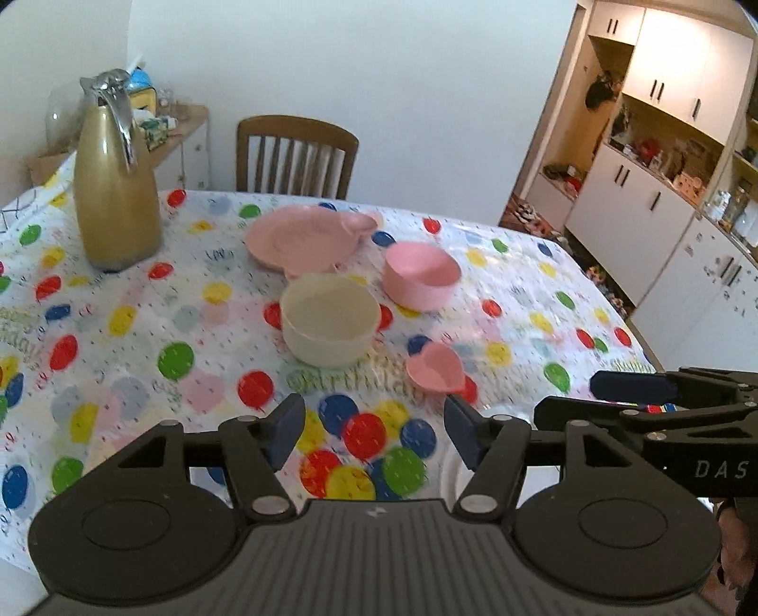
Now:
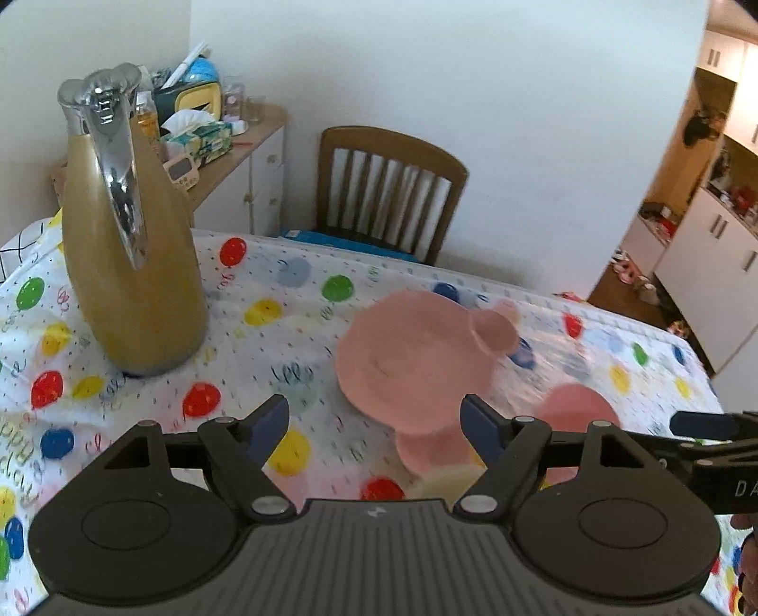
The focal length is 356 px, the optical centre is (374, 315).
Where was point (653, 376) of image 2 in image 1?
[512, 259]
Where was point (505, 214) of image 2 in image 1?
[399, 177]
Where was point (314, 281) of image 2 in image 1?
[233, 209]
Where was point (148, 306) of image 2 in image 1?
[128, 213]
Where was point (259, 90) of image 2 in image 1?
[186, 93]
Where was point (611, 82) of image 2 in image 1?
[484, 54]
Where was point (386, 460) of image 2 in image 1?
[282, 293]
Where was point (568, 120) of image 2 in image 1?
[447, 90]
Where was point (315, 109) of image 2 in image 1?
[232, 105]
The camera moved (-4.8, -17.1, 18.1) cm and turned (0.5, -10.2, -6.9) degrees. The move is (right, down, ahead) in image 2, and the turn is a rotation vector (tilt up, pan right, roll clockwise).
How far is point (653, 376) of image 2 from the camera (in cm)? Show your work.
Same point in image 1: (512, 259)
Lens distortion: too large to triangulate
Estimated depth ≈ 45.1 cm
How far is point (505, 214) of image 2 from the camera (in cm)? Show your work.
Same point in image 1: (399, 177)
Lens distortion: too large to triangulate
Estimated depth ≈ 114.4 cm
